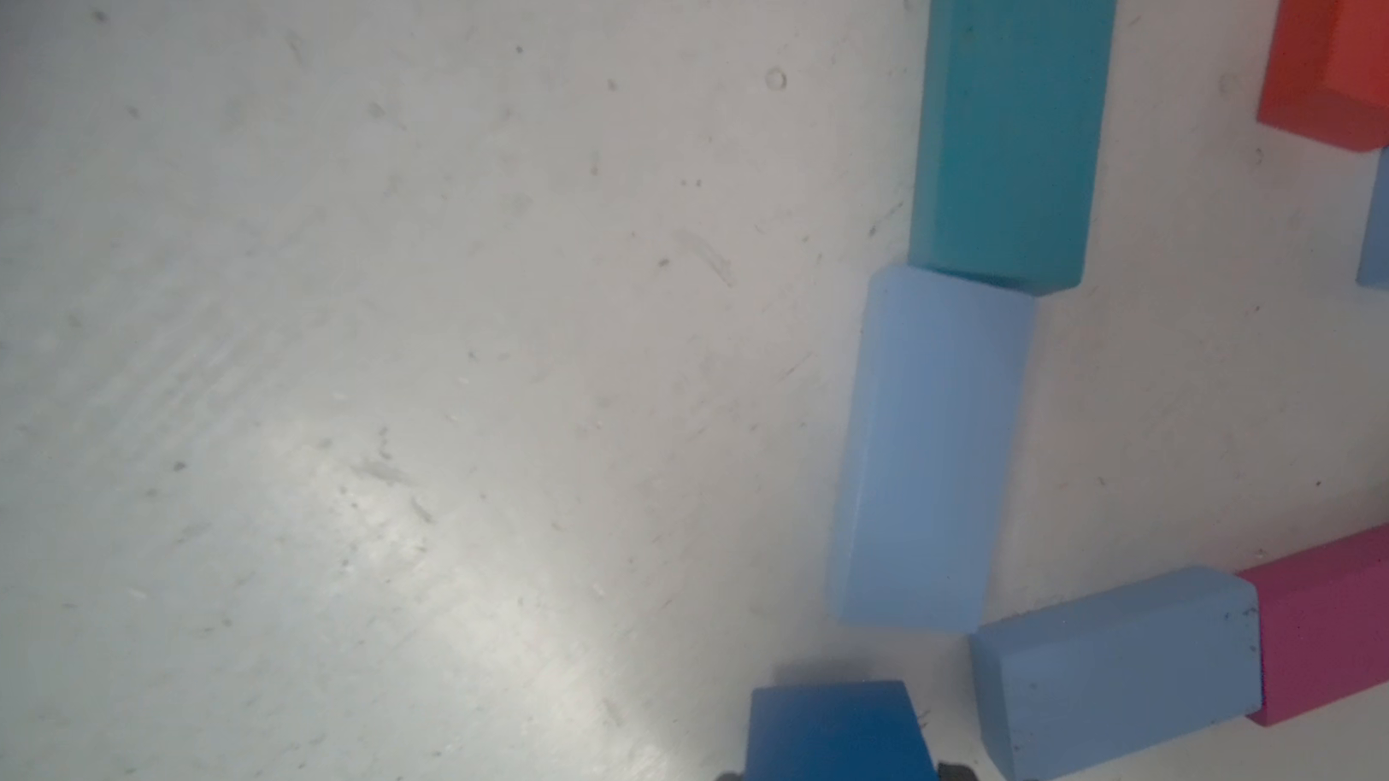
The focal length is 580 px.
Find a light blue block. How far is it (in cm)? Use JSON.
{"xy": [1111, 672], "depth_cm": 10.7}
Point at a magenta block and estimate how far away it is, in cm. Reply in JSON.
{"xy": [1368, 601], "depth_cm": 11.6}
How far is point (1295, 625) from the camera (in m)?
0.113
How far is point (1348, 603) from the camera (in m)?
0.115
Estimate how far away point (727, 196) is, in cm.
9.6
